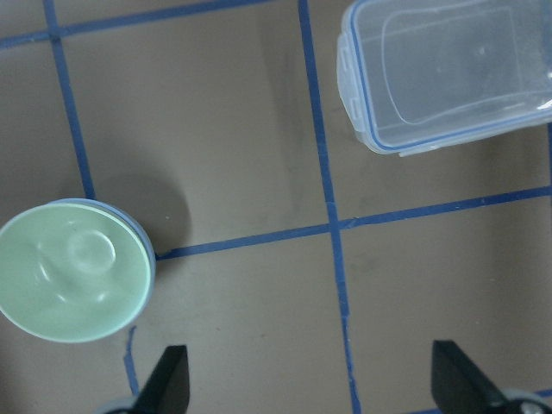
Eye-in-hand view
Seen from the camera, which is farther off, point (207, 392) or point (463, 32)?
Point (207, 392).

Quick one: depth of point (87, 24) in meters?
About 0.390 meters.

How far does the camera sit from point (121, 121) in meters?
About 0.406 meters.

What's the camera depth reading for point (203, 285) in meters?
About 0.435 meters.

